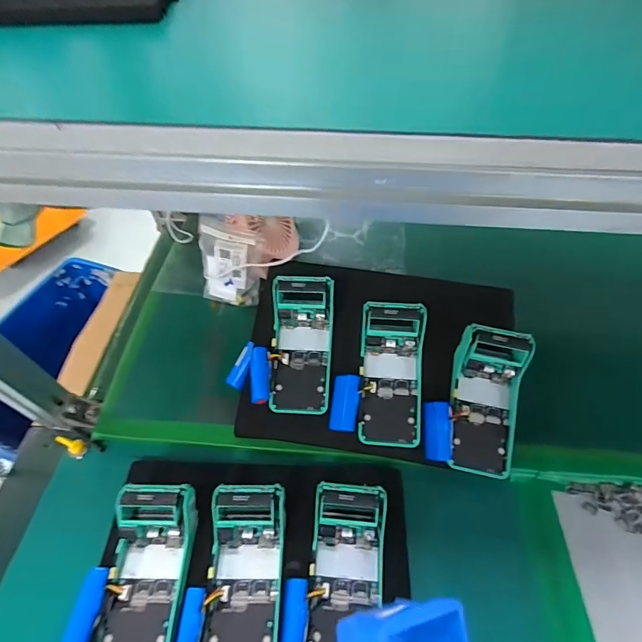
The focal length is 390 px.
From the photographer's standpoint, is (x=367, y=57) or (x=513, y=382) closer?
(x=513, y=382)

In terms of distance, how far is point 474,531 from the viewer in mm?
486

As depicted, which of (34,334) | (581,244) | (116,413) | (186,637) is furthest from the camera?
(34,334)

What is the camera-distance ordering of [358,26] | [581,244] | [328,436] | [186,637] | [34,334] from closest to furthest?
[186,637] < [328,436] < [581,244] < [358,26] < [34,334]

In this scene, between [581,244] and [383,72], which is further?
[383,72]

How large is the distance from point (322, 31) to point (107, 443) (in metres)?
0.856

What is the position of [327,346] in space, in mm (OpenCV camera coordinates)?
(8, 34, 525)

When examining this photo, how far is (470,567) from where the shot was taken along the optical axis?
0.473 m

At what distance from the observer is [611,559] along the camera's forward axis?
45.0 cm

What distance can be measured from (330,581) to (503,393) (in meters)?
0.299

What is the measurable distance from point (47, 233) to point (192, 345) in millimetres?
1422

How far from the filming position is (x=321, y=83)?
2.818 ft

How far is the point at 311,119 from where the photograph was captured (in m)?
0.888

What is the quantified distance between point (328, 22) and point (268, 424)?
0.800 metres

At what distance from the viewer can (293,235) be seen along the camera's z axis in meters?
0.681

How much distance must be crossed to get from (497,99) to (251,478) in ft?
2.836

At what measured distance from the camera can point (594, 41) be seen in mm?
679

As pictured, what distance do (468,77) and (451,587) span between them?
916mm

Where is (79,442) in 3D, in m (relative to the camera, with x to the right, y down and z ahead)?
(-0.326, 0.164, 0.536)

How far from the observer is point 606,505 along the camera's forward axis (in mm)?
477

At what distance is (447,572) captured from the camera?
0.475 metres

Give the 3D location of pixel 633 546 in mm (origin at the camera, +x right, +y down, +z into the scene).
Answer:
(360, 260, 453)

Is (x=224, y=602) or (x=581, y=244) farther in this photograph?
(x=581, y=244)
